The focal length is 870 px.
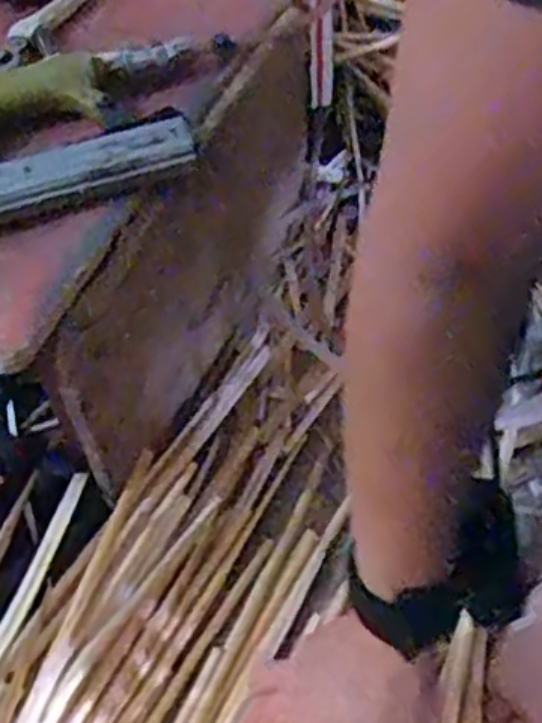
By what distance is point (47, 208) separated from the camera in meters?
0.514

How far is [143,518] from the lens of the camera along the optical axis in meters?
0.612

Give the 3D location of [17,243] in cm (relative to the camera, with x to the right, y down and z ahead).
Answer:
(-15.2, -7.1, 50.7)

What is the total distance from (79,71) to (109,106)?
3.9cm

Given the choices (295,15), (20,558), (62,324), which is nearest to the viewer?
(62,324)

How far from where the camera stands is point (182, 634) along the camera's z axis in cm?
61.0

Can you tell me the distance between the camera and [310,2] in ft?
2.237

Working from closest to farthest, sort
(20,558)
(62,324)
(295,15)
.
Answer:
(62,324), (20,558), (295,15)

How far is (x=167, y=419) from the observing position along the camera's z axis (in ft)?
2.200

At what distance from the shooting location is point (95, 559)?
589 mm

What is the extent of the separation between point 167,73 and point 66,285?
0.598ft

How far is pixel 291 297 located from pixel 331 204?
0.321 feet

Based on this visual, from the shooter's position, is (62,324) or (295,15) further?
(295,15)

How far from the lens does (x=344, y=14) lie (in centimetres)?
75.4

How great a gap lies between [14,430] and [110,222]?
19.6 cm

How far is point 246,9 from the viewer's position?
644 mm

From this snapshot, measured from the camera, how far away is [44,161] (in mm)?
519

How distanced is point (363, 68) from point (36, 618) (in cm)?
54.6

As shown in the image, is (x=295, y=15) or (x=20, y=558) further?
(x=295, y=15)

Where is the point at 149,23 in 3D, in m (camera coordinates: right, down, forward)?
(-0.092, -0.257, 0.643)

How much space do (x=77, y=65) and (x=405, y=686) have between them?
1.400 ft

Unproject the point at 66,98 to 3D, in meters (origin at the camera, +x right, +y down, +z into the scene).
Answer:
(-0.136, -0.175, 0.561)
